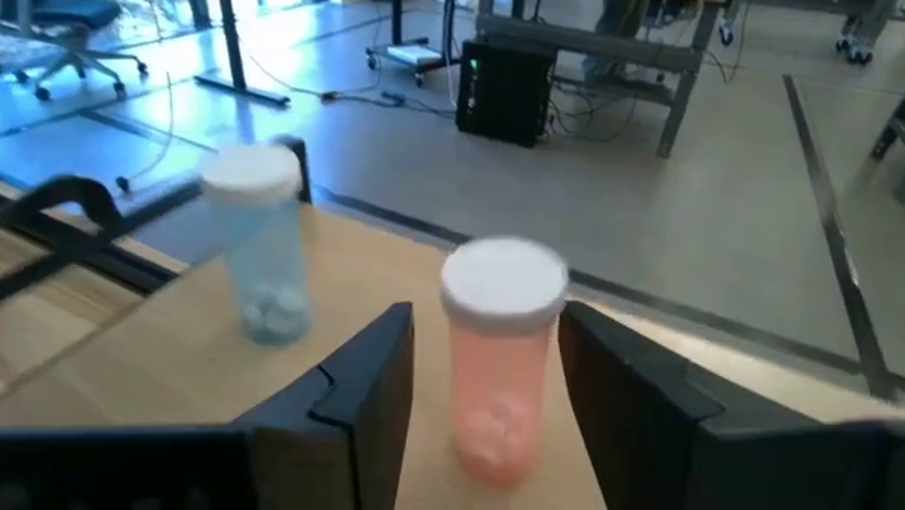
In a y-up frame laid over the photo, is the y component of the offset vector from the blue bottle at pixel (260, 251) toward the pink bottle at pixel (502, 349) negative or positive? negative
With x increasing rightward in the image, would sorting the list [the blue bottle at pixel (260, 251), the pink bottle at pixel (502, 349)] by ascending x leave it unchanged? yes
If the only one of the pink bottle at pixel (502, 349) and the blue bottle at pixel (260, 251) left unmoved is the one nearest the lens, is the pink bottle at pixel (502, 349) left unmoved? yes
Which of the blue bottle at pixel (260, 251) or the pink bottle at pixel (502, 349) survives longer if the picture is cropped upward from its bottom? the blue bottle
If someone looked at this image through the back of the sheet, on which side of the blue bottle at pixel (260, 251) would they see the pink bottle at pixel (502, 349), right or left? left
